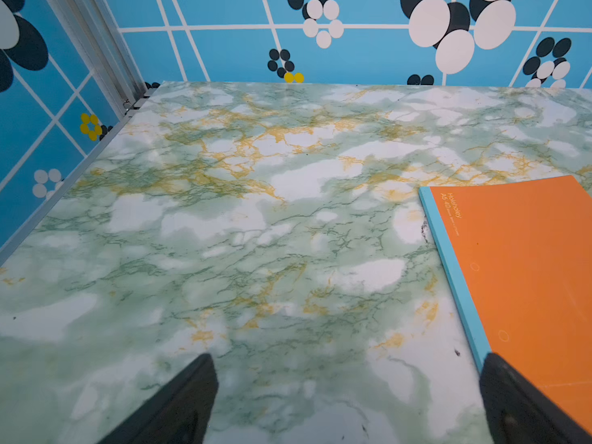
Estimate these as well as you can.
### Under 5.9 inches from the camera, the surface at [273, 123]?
No

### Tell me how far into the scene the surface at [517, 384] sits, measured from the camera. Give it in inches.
2.7 inches

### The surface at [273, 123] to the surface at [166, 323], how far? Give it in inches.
9.5 inches

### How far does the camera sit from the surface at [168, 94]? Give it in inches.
16.7 inches

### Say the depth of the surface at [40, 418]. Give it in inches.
6.8 inches

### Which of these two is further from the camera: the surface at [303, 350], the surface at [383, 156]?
The surface at [383, 156]

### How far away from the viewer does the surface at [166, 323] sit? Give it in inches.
7.7 inches

